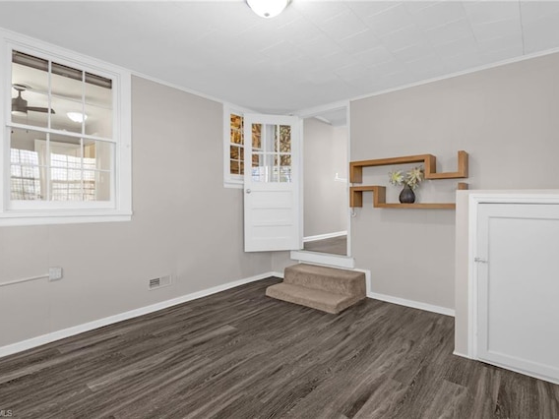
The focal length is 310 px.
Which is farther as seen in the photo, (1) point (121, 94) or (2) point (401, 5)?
(1) point (121, 94)

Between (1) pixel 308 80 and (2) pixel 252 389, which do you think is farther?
(1) pixel 308 80

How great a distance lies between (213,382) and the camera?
79.2 inches

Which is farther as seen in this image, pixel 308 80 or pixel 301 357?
pixel 308 80

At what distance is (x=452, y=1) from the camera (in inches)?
79.2

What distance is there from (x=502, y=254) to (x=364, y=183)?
1.84 meters

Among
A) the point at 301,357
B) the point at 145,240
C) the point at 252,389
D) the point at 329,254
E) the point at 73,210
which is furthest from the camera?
the point at 329,254

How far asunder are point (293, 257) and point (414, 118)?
236 cm

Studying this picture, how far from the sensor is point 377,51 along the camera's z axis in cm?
266

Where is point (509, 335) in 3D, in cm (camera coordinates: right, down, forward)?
(157, 86, 208)

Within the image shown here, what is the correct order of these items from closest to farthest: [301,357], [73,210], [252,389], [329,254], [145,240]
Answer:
[252,389]
[301,357]
[73,210]
[145,240]
[329,254]

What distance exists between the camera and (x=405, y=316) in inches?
122

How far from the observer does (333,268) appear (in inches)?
158

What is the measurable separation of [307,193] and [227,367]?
3901mm

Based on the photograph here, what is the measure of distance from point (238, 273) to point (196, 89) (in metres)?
2.37

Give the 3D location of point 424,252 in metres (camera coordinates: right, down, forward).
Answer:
(1.55, 0.46, 3.27)

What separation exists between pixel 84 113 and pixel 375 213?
3.15m

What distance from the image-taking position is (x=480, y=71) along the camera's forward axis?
9.63 feet

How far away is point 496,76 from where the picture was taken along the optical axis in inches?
112

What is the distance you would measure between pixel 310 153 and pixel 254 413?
4.67 metres

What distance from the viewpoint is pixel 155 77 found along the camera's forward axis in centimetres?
324

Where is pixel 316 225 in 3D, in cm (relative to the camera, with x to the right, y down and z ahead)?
(71, 31, 592)

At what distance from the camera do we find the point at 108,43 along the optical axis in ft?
8.46
